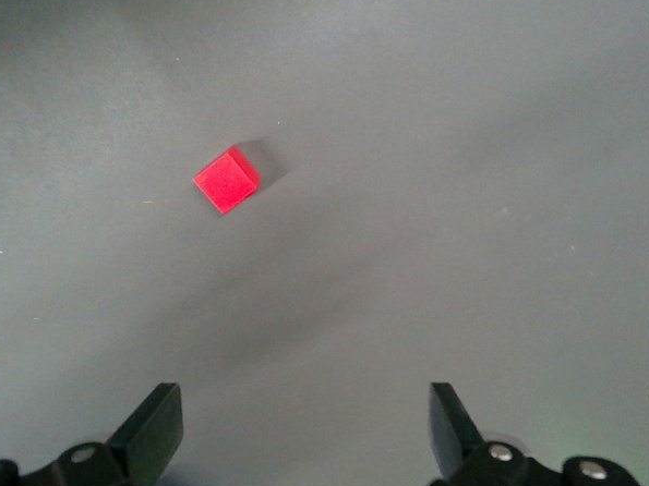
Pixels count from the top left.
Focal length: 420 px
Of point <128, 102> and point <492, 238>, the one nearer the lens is point <128, 102>.
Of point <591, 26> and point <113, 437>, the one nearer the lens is point <113, 437>.
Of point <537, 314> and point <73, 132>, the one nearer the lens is point <73, 132>.
